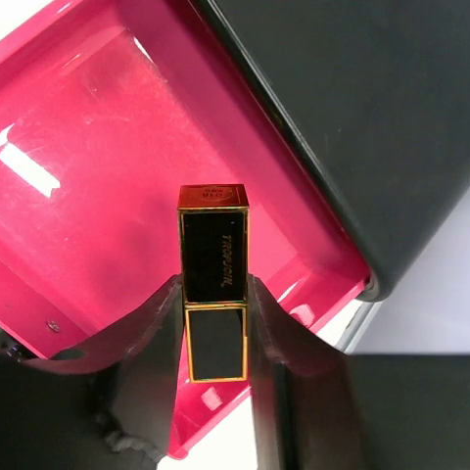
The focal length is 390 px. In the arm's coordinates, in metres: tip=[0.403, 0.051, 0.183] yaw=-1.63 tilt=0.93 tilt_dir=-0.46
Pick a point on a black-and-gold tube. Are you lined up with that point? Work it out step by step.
Black-and-gold tube: at (214, 284)
Spot straight below the gripper: (216, 283)
Error right in the picture ≈ -0.009 m
Error up in the picture ≈ 0.003 m
Picture right, in the arm's axes = (cos(yaw), sin(yaw)) = (cos(-1.63), sin(-1.63)) = (-0.059, -0.998)
Picture up, in the arm's axes = (-sin(yaw), cos(yaw)) = (0.998, -0.059)
Move = error right × picture right + error up × picture up = -0.009 × (-0.059, -0.998) + 0.003 × (0.998, -0.059) = (0.004, 0.009) m
Target = tip + move = (0.403, 0.051) + (0.004, 0.009) = (0.407, 0.060) m
Length of the move = √(0.004² + 0.009²) = 0.010 m
Lined up (within 0.02 m)? 0.010 < 0.02, so yes
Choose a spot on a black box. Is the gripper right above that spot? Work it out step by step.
Black box: at (389, 117)
Spot straight below the gripper: (216, 283)
Error right in the picture ≈ 0.066 m
Error up in the picture ≈ 0.067 m
Picture right, in the arm's axes = (cos(yaw), sin(yaw)) = (cos(-1.63), sin(-1.63)) = (-0.059, -0.998)
Picture up, in the arm's axes = (-sin(yaw), cos(yaw)) = (0.998, -0.059)
Move = error right × picture right + error up × picture up = 0.066 × (-0.059, -0.998) + 0.067 × (0.998, -0.059) = (0.063, -0.070) m
Target = tip + move = (0.403, 0.051) + (0.063, -0.070) = (0.466, -0.019) m
Length of the move = √(0.063² + (-0.070)²) = 0.094 m
Lined up (within 0.02 m)? 0.094 ≥ 0.02, so no
